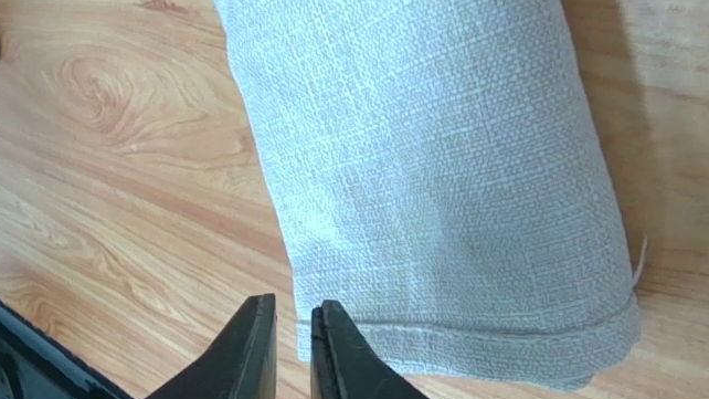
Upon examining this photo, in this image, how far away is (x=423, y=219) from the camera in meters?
0.152

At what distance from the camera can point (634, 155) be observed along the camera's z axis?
143 millimetres

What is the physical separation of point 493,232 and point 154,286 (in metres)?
0.193

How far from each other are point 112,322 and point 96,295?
0.015 m

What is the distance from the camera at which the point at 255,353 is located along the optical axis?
108mm

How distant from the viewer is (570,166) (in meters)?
0.134

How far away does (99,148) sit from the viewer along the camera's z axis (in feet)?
0.941

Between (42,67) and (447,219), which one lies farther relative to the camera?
(42,67)

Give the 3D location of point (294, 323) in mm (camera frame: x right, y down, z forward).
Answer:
(-21, 42, 238)

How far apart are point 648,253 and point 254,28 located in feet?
0.322

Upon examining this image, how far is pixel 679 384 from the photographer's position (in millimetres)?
153

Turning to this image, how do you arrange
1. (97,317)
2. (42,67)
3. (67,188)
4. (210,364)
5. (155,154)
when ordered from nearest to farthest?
(210,364) < (155,154) < (42,67) < (67,188) < (97,317)

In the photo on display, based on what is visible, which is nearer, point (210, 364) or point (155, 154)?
point (210, 364)

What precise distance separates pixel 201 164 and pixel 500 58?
0.442ft

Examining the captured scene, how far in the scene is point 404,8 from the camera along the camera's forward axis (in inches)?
5.44

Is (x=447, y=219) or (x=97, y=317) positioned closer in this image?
(x=447, y=219)

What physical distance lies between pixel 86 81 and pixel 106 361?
16.3 cm

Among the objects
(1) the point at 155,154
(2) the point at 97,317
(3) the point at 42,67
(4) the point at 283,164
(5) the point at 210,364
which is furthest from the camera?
(2) the point at 97,317

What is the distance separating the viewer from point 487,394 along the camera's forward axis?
19.0cm

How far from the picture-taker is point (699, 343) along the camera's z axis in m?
0.147

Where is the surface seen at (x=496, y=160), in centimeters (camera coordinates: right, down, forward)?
(2.6, -0.7, 13.8)

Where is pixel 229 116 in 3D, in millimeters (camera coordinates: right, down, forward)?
(-40, -26, 222)
